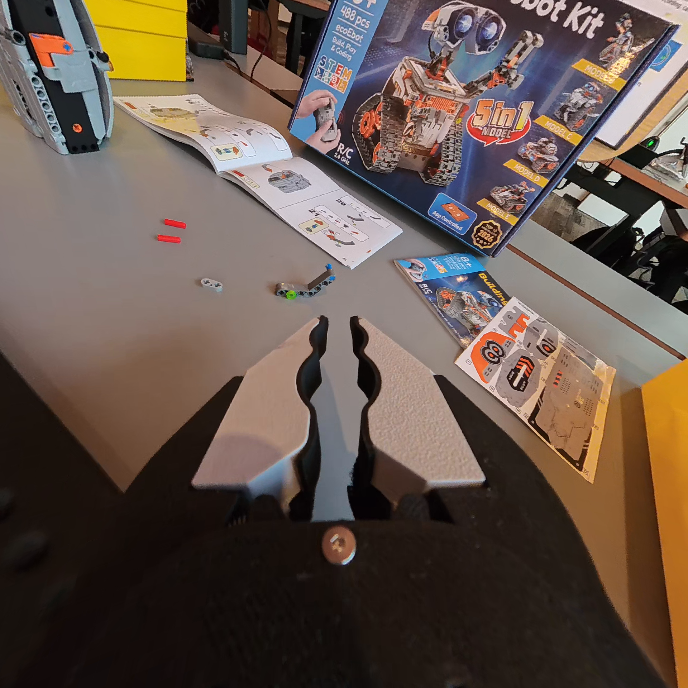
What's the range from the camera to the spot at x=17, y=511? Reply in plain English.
The camera sees the spot at x=17, y=511 at a depth of 106mm.

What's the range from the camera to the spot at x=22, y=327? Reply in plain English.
The camera sees the spot at x=22, y=327 at a depth of 165mm.

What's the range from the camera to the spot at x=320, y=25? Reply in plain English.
The camera sees the spot at x=320, y=25 at a depth of 2059mm.

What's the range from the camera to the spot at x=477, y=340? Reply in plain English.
The camera sees the spot at x=477, y=340 at a depth of 275mm.

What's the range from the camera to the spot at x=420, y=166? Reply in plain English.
The camera sees the spot at x=420, y=166 at a depth of 342mm.

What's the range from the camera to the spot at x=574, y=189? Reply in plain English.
The camera sees the spot at x=574, y=189 at a depth of 3630mm.

